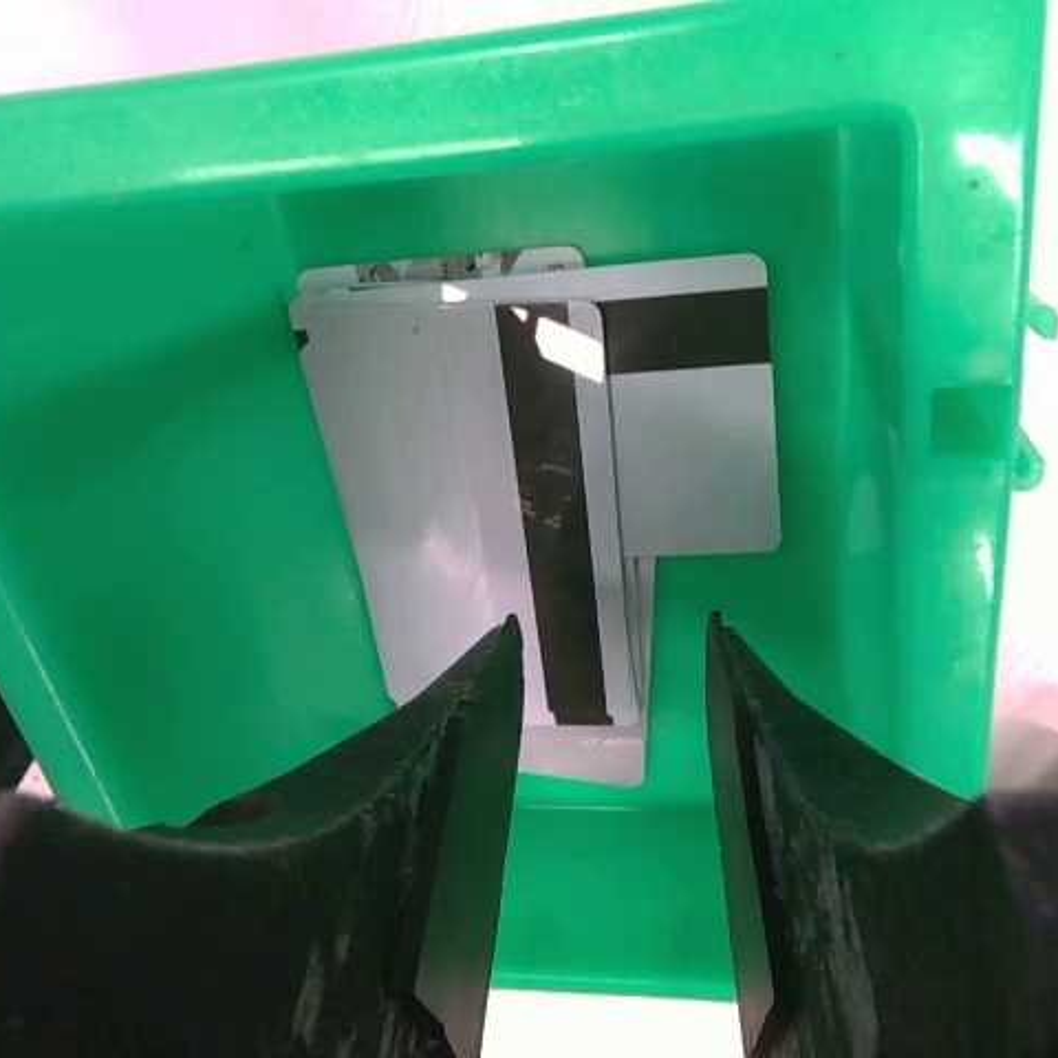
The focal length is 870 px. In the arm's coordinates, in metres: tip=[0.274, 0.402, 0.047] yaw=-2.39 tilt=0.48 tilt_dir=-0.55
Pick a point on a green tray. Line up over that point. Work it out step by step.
Green tray: at (148, 574)
Where the gripper would land: (632, 584)
Error right in the image ~ -0.062 m
Error up in the image ~ 0.024 m
Image right, in the arm's axes = (cos(yaw), sin(yaw)) = (cos(-2.39), sin(-2.39)) = (-0.731, -0.683)
Image up, in the arm's axes = (-sin(yaw), cos(yaw)) = (0.683, -0.731)
Move = error right * image right + error up * image up = -0.062 * (-0.731, -0.683) + 0.024 * (0.683, -0.731) = (0.062, 0.025) m
Goal = tip + move = (0.274, 0.402) + (0.062, 0.025) = (0.336, 0.427) m
Distance to move = sqrt(0.062**2 + 0.025**2) = 0.067 m
Lined up before moving (within 0.02 m)? 0.067 >= 0.02, so no
